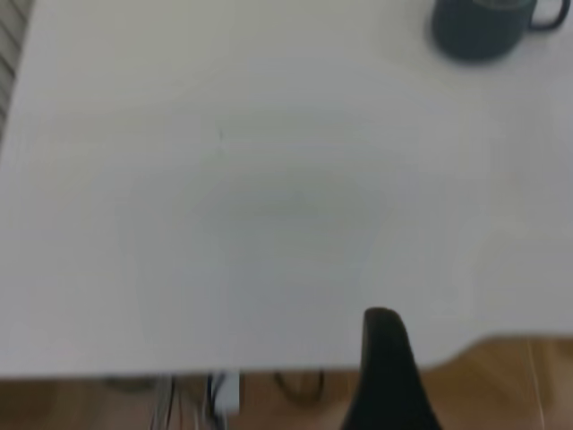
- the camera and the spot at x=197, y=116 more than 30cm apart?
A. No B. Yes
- B.
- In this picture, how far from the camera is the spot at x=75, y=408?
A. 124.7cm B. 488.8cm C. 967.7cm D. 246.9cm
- A.
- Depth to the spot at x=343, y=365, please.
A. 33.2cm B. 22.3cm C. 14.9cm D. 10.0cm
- D.
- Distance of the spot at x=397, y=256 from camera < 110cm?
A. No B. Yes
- B.
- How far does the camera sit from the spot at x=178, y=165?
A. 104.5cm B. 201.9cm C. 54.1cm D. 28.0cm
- C.
